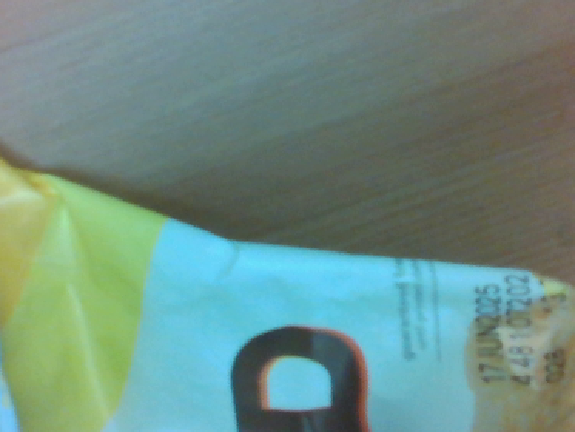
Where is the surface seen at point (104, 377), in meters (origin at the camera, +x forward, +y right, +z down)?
(0.129, -0.025, 0.022)

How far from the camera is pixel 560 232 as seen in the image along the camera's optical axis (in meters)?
0.138

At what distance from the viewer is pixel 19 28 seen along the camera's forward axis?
0.444 feet

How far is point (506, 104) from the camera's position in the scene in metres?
0.135

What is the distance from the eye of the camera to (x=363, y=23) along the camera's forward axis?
0.438ft

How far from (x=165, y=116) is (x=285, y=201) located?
0.022 metres

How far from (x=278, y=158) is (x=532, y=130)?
3.7cm

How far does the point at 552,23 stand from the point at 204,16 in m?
0.050

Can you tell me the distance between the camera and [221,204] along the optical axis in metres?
0.139

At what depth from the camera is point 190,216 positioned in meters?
0.140

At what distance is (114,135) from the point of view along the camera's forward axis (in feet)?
0.453

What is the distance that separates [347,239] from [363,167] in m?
0.011

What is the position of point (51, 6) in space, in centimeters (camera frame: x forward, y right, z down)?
(13.5, -3.4, -3.1)

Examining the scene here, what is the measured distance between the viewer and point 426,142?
0.137m

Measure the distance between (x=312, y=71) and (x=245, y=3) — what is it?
0.045ft

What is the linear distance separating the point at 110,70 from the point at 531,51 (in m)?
0.061

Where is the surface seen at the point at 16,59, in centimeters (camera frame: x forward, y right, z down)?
(13.6, -4.0, -2.3)

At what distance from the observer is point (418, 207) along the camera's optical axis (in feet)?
0.454
